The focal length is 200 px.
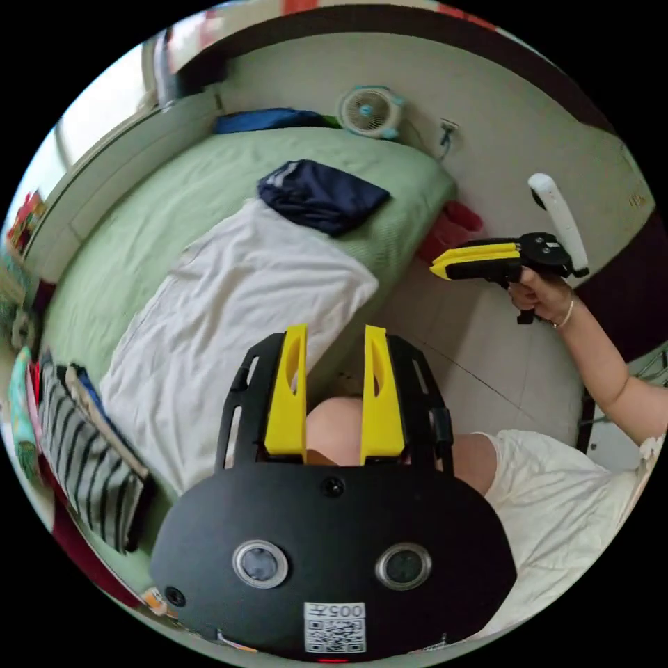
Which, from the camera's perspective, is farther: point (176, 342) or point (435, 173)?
point (435, 173)

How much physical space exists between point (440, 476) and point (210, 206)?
2.144 ft

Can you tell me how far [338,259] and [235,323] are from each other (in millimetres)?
211

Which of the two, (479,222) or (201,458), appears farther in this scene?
(479,222)

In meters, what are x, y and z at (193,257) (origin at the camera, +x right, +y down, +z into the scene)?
(-0.318, -0.177, 0.336)

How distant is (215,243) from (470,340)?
110.6 cm

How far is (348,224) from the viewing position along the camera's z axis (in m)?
0.35

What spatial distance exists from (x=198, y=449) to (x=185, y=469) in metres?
0.06

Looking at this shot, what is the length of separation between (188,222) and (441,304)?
1.10m

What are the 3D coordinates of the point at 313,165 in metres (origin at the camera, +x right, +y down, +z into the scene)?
(-0.069, -0.488, 0.420)

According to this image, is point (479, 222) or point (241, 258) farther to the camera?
point (479, 222)

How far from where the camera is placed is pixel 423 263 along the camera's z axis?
991 millimetres

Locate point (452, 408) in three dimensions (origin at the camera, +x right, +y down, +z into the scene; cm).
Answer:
(53.3, 32.8, 78.1)

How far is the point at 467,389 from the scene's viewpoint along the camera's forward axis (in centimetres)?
80.4

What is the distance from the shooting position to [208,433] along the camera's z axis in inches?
9.54

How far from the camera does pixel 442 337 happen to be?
2.858ft

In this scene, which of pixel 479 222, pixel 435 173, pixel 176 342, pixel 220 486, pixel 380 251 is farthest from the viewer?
pixel 479 222

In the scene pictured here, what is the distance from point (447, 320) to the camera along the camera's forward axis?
2.951 feet

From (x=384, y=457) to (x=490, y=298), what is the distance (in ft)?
4.30

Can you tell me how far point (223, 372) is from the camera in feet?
0.89

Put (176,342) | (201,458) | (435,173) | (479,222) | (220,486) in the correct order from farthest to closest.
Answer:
(479,222)
(435,173)
(176,342)
(201,458)
(220,486)

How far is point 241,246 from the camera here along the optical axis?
33.6cm

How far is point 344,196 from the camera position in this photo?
367 mm
